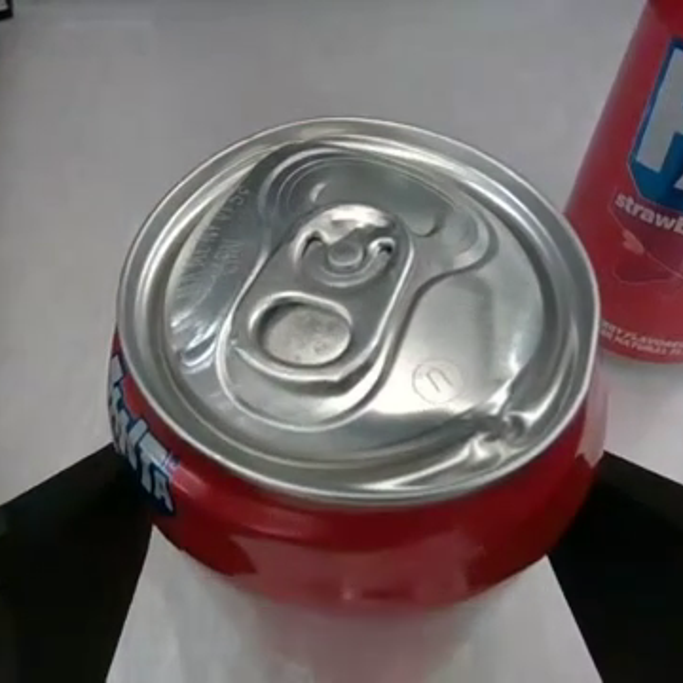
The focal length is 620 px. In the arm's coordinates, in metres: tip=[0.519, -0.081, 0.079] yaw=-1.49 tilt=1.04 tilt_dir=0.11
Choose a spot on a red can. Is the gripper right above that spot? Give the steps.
Red can: pixel (357, 405)
Going straight down, the gripper lands at: (333, 455)
Offset right in the picture ≈ 0.002 m
Offset up in the picture ≈ -0.014 m (measured parallel to the ground, though from here the point appears above the landing spot)
Picture right, in the arm's axes = (cos(yaw), sin(yaw)) = (cos(-1.49), sin(-1.49)) = (0.081, -0.997)
Picture up, in the arm's axes = (-sin(yaw), cos(yaw)) = (0.997, 0.081)
Move = offset right × picture right + offset up × picture up = 0.002 × (0.081, -0.997) + (-0.014) × (0.997, 0.081) = (-0.014, -0.003) m
Target = tip + move = (0.519, -0.081) + (-0.014, -0.003) = (0.505, -0.084) m
Distance to move = √((-0.014)² + (-0.003)²) = 0.014 m
Lined up (within 0.02 m)? 0.014 < 0.02, so yes
